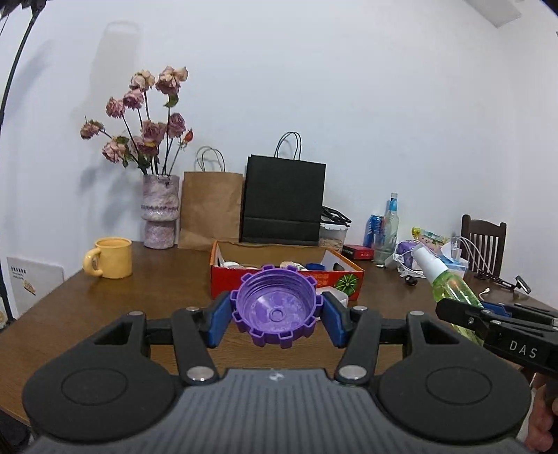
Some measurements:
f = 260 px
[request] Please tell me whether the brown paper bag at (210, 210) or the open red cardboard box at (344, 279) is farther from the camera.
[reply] The brown paper bag.
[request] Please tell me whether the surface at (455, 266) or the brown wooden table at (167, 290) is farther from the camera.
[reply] The surface at (455, 266).
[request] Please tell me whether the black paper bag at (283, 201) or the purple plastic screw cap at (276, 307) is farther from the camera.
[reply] The black paper bag.
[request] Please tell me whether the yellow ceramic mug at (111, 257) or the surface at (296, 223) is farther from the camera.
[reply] The surface at (296, 223).
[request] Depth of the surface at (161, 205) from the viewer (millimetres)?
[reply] Approx. 752 mm.
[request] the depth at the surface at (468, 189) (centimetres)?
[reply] Approx. 108.0 cm.
